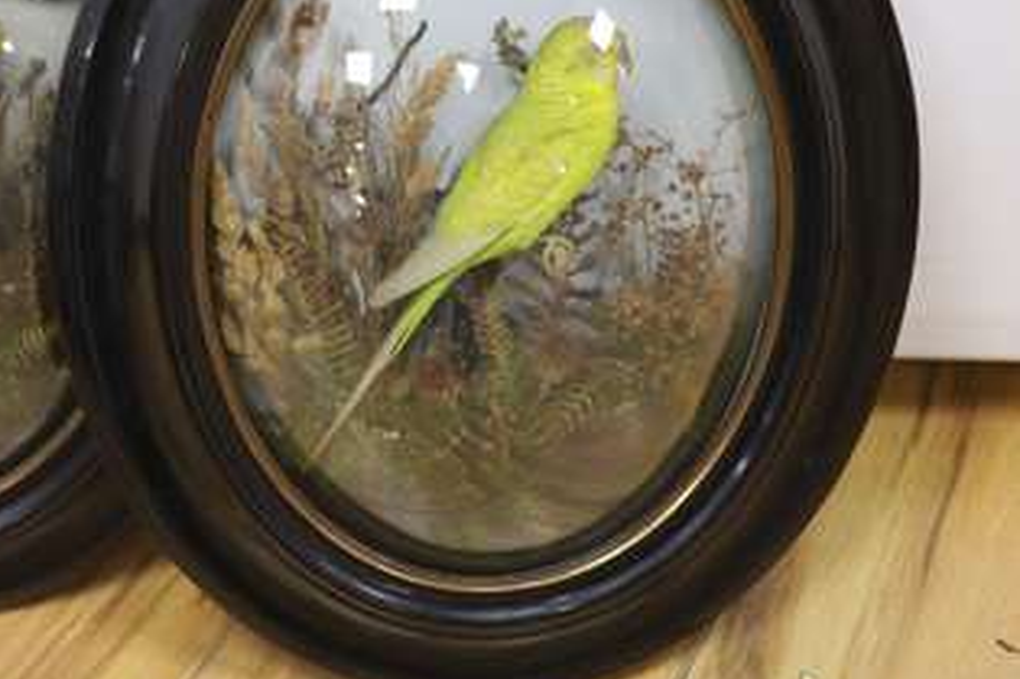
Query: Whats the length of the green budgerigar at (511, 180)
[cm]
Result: 18
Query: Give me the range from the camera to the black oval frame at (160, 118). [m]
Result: 1.15
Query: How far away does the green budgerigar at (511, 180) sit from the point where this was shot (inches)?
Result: 46
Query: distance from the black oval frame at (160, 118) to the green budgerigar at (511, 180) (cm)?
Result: 12
